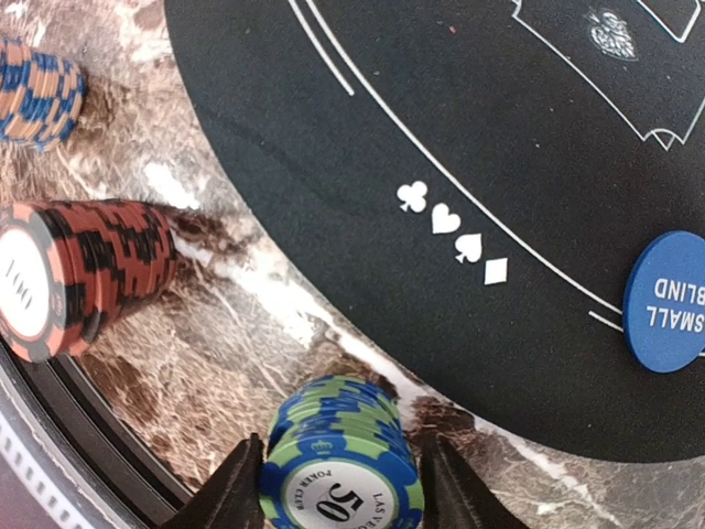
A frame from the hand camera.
The camera is separated from point column 521, row 89 by 3.8 inches.
Out of point column 152, row 118 and point column 240, row 461, the one further from the camera is point column 152, row 118.
The camera is separated from point column 602, row 194 by 3.8 inches.
Between point column 143, row 256 and point column 348, row 433, the one closer to the camera is point column 348, row 433.
